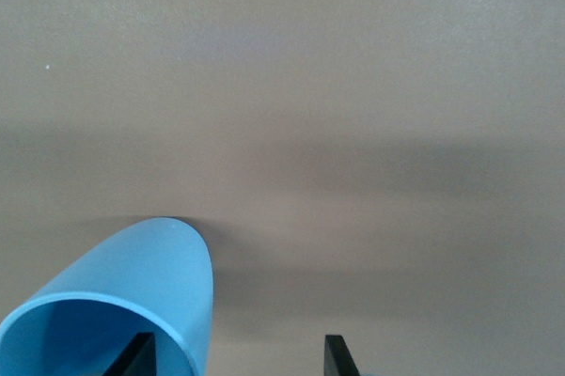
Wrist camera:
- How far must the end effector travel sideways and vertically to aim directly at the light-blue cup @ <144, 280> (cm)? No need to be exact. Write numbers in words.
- left by four centimetres, up by four centimetres
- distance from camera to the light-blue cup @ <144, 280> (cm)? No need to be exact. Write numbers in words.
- fourteen centimetres
